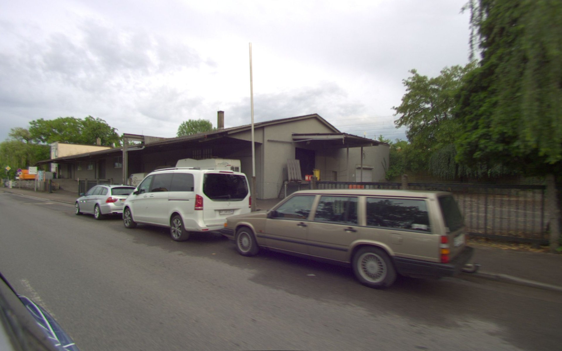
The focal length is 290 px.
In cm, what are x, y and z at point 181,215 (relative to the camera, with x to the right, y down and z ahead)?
(-242, 100, 739)

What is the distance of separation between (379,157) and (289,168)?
713 inches

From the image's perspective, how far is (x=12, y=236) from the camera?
8001 mm

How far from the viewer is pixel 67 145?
5387 cm

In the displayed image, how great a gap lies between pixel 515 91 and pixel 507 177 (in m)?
26.9

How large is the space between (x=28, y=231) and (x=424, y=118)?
3487cm

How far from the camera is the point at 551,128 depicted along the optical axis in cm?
477

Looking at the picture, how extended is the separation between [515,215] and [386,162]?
3129 centimetres

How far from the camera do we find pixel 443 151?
29.3 metres

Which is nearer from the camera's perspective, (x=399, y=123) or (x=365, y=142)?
(x=365, y=142)

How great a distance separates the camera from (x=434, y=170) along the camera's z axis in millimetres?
29904

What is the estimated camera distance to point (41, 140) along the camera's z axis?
6511 centimetres

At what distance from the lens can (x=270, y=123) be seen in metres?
20.4

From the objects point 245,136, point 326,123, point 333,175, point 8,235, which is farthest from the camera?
point 333,175

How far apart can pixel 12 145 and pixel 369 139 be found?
70.7m

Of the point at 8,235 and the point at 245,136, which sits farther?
the point at 245,136

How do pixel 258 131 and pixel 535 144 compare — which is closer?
pixel 535 144

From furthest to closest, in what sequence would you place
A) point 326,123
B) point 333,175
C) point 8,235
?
1. point 333,175
2. point 326,123
3. point 8,235

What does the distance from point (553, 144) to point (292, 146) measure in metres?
18.3

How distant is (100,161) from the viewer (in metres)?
38.7

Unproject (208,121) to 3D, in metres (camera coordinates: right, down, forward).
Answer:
(-12.26, -9.28, 52.65)

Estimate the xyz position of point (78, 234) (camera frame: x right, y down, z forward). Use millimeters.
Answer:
(-5773, 1691, 8487)

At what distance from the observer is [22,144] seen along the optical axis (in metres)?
61.3
